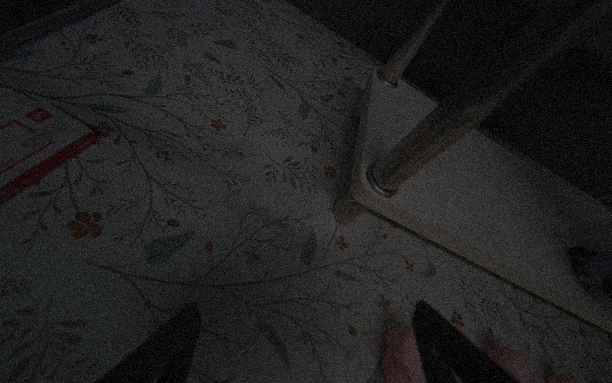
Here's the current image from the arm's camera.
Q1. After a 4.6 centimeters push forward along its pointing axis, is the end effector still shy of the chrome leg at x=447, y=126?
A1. Yes.

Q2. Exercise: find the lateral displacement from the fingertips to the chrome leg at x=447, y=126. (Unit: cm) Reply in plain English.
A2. The off-center distance of the chrome leg at x=447, y=126 from the gripper centerline is 8.1 centimeters right.

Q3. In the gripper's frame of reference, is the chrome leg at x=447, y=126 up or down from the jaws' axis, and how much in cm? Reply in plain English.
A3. The gripper's vertical error to the chrome leg at x=447, y=126, expressed in its own frame, is 6.4 centimeters up.

